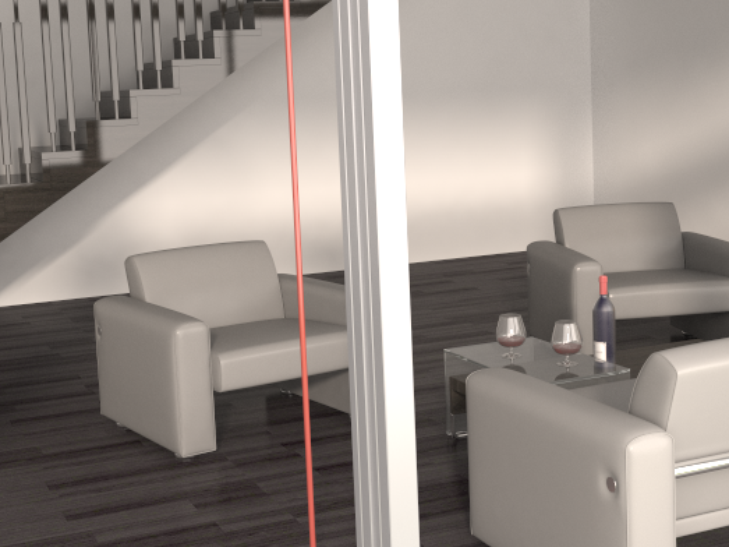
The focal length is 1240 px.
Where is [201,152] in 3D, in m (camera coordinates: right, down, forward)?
(-1.16, -0.86, 8.85)

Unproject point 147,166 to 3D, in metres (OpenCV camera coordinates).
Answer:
(-1.52, -0.75, 8.71)

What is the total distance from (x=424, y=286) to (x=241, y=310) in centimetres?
321

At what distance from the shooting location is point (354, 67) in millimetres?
2098

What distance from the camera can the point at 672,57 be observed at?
356 inches

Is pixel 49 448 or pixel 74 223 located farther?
pixel 74 223

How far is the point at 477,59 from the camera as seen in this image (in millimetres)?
9619

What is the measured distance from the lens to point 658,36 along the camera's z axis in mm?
9157

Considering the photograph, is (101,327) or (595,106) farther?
(595,106)

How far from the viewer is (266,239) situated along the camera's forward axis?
9.12 metres

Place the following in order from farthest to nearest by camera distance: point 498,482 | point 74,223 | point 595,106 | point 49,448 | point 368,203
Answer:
point 595,106, point 74,223, point 49,448, point 498,482, point 368,203

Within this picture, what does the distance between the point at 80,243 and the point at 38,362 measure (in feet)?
6.89

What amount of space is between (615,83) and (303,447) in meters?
5.81

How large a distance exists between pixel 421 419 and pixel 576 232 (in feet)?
5.43

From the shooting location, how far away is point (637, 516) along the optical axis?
2948 millimetres

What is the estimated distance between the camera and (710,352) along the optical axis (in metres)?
3.02

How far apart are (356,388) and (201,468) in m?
2.53

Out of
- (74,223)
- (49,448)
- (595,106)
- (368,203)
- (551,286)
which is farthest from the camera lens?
(595,106)

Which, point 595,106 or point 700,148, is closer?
point 700,148

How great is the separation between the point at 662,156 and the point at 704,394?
6.52 metres

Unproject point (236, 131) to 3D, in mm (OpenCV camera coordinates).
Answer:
(-924, -1023, 8925)

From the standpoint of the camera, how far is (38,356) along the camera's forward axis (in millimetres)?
6765

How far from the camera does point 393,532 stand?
2.16m
